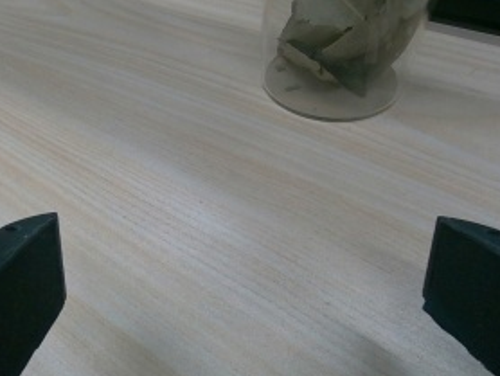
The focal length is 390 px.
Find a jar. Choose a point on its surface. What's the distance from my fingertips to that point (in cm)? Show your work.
Where the fingertips would meet: at (238, 224), depth ≈ 11.2 cm
Jar: at (339, 29), depth ≈ 14.3 cm
Ahead = object depth − fingertip depth = 14.3 − 11.2 = 3.1 cm
Right of the fingertips ≈ 3.9 cm
Down from the fingertips ≈ -7.0 cm
Straight-line distance = √(ahead² + right² + down²) = √(3.1² + 3.9² + (-7.0)²) = 8.6 cm
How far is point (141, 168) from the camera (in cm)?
15.9
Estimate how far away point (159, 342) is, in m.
0.115
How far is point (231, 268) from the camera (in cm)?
12.9
